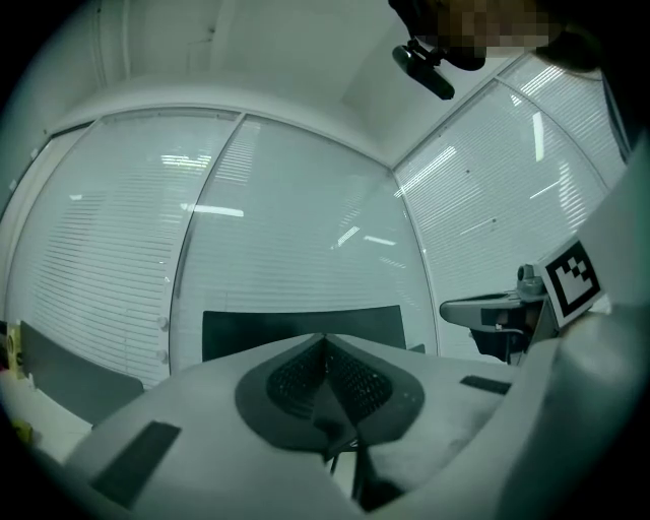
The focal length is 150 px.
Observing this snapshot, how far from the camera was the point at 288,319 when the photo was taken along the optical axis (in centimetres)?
28.2

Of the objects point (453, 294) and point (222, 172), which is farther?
point (453, 294)

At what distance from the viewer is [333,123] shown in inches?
42.47

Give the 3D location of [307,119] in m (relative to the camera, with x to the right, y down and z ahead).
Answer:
(-0.134, -1.071, 0.921)

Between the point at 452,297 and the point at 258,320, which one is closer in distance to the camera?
the point at 258,320

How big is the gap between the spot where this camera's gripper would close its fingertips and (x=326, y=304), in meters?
0.452

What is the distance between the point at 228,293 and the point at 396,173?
4.830ft

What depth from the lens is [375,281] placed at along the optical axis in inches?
27.08

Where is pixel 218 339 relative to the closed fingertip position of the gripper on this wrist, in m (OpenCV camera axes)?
(-0.175, 0.073, 0.088)

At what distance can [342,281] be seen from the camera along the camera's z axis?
0.609 meters

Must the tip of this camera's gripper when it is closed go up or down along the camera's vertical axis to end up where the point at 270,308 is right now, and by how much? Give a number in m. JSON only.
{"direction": "down", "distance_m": 0.101}

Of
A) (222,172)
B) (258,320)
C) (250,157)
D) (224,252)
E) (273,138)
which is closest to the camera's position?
(258,320)

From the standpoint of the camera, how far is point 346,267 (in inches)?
25.17

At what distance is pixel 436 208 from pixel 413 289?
1.868 ft

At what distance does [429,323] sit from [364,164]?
1.178m

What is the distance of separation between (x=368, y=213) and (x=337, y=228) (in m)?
0.259

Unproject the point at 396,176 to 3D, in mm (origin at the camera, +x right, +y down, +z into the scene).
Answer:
(625, -730, 1169)

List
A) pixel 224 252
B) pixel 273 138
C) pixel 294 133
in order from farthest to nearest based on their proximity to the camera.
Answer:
pixel 294 133 → pixel 273 138 → pixel 224 252

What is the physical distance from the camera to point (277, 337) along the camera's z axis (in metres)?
0.255

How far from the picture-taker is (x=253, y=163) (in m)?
0.601

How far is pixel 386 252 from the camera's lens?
0.790m

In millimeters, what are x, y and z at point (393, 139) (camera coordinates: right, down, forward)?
(675, -1185, 1206)

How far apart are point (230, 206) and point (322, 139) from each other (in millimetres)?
833

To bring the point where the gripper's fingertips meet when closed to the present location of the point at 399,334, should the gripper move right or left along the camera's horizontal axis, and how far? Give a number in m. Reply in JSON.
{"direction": "right", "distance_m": 0.261}

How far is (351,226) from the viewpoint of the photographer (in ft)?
2.403

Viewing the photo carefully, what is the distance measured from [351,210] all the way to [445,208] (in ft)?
2.083
